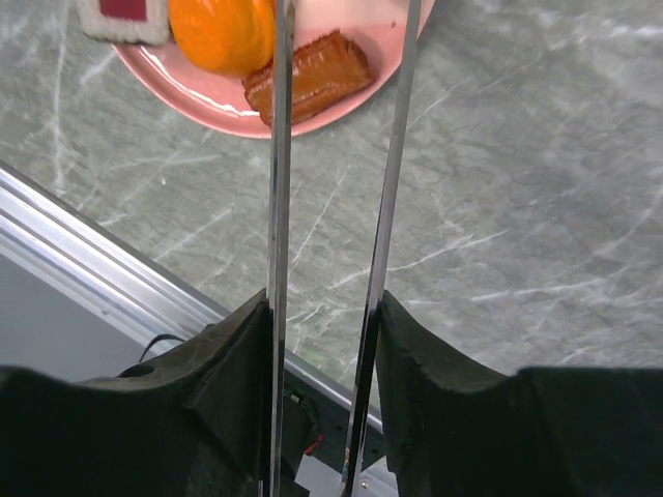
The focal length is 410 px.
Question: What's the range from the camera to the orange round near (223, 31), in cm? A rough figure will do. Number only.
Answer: 20

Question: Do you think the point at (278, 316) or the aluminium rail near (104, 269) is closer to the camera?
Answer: point at (278, 316)

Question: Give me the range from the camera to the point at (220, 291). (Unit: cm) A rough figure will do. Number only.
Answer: 34

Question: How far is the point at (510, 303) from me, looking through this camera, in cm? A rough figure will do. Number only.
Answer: 28

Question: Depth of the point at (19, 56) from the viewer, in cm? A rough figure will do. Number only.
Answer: 28

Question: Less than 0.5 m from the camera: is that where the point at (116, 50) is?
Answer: Yep.

